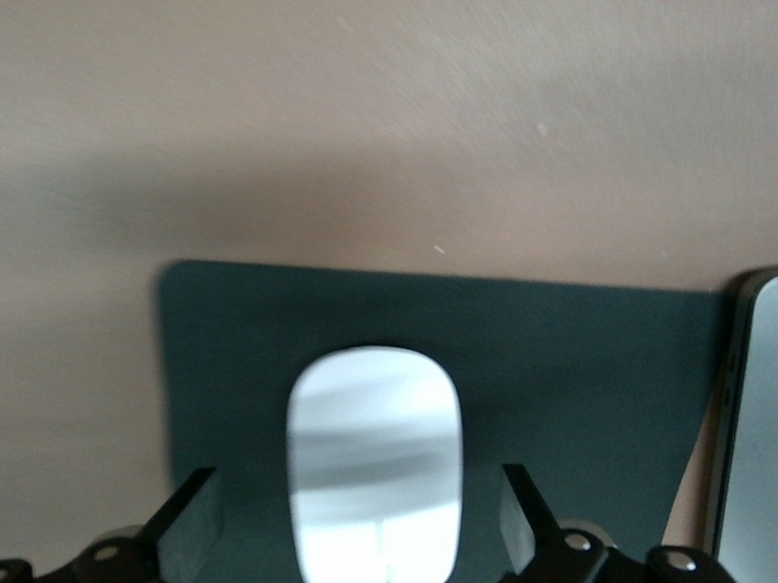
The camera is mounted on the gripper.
Up or down relative to the camera picture to get the arm pointing at the phone? Answer in a sentence.

It's down.

Would a 7.4 cm advance of the TCP along its approach vector fall short of the phone? (yes/no)

No

Lateral offset direction of the phone relative to the TCP: left or right? Tell me briefly.

Looks like right.

